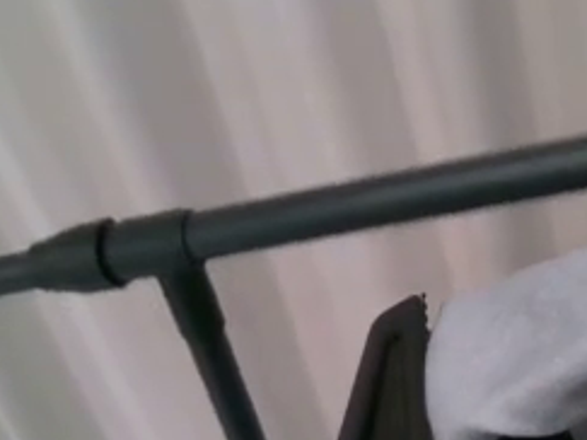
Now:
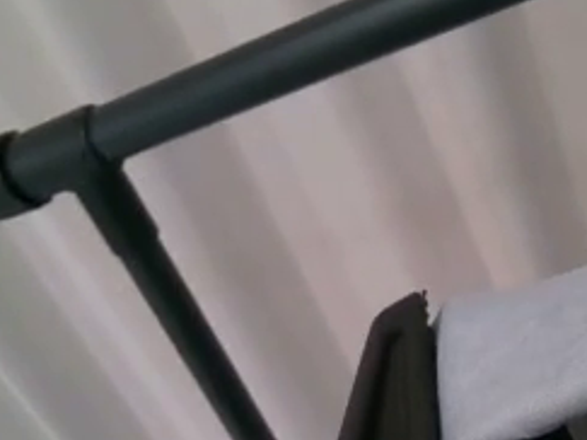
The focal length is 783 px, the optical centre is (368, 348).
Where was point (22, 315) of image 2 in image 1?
[7, 321]
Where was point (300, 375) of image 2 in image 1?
[273, 415]
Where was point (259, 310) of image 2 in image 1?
[244, 349]
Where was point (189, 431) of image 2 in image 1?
out of view
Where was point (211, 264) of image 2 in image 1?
hidden
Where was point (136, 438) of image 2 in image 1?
out of view
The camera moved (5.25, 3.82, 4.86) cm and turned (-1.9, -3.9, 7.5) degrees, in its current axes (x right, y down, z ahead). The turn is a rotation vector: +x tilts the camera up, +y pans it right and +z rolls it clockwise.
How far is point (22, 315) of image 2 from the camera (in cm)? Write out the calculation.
Match in image 1: (7, 321)
Lens distortion: small
With the camera's turn undone = (7, 321) rotated by (1.9, 3.9, -7.5) degrees = (67, 339)
Parallax in x = 67 - 22 = 45 px
Pixels from centre = 67 - 368 = -301 px
Depth = (focal length · move right - pixels from centre · move ahead) / parallax = (783 · 5.25 - (-301) · 4.86) / 45 = (4110.75 - (-1462.86)) / 45 = 5573.61 / 45 = 123.9 cm
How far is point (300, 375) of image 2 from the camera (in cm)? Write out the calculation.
Match in image 1: (273, 415)
Lens distortion: small
With the camera's turn undone = (273, 415) rotated by (1.9, 3.9, -7.5) degrees = (335, 397)
Parallax in x = 335 - 300 = 35 px
Pixels from centre = 335 - 368 = -33 px
Depth = (focal length · move right - pixels from centre · move ahead) / parallax = (783 · 5.25 - (-33) · 4.86) / 35 = (4110.75 - (-160.38)) / 35 = 4271.13 / 35 = 122.0 cm
